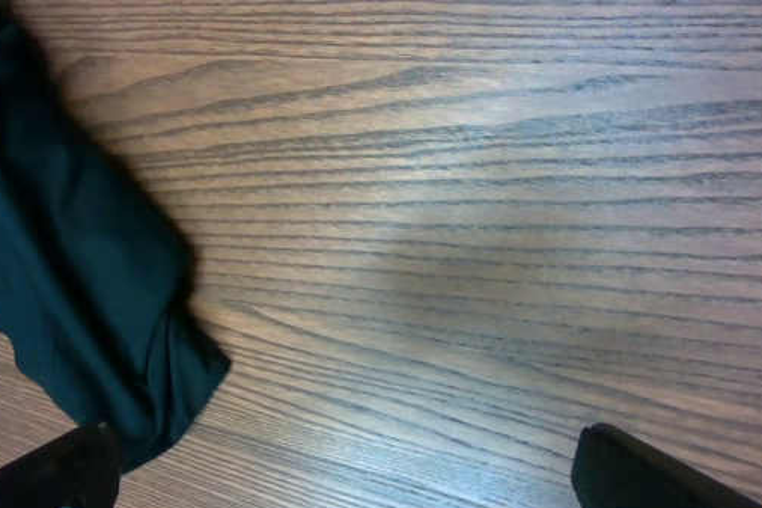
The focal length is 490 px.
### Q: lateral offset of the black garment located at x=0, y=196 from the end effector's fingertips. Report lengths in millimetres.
I'd say 164 millimetres to the left.

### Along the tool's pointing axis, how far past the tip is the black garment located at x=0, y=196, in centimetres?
14.9 centimetres from the fingertips.

